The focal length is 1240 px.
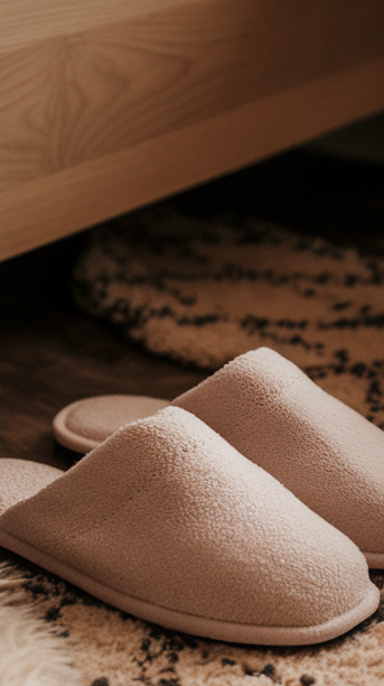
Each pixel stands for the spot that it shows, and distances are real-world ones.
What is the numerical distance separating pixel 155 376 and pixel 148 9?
30 centimetres

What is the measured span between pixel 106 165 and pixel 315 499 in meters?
0.39

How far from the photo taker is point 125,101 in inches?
40.5

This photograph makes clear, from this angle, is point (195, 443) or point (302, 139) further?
point (302, 139)

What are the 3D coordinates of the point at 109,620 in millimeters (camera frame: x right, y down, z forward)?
(-48, 161, 731)

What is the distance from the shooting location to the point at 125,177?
1.05m

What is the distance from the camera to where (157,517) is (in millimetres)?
714

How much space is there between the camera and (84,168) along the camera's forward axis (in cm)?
101

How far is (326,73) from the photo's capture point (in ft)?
4.03

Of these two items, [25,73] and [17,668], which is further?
[25,73]

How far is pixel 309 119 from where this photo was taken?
4.02ft

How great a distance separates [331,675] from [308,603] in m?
0.04

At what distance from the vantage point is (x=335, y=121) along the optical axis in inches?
49.7

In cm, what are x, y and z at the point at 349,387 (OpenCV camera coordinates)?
(13, 4, 100)

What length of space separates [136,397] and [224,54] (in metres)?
0.35

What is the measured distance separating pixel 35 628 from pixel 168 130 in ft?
1.67

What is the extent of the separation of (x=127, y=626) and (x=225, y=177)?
866 millimetres

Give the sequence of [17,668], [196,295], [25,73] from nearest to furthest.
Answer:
[17,668]
[25,73]
[196,295]

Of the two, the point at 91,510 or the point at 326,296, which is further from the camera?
the point at 326,296

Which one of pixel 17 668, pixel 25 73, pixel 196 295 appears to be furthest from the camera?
pixel 196 295

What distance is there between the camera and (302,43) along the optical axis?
1.18 meters

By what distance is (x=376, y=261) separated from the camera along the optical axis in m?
1.24

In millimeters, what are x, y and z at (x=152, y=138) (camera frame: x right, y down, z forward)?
(-34, -176, 1065)
